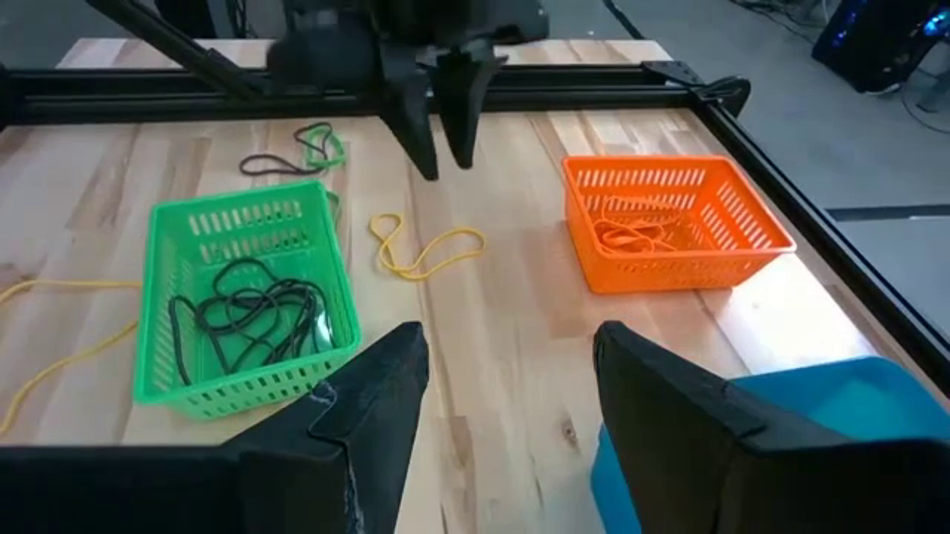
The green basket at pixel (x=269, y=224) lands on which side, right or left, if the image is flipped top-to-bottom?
Left.
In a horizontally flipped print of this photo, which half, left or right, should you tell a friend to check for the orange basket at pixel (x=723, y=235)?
Left.
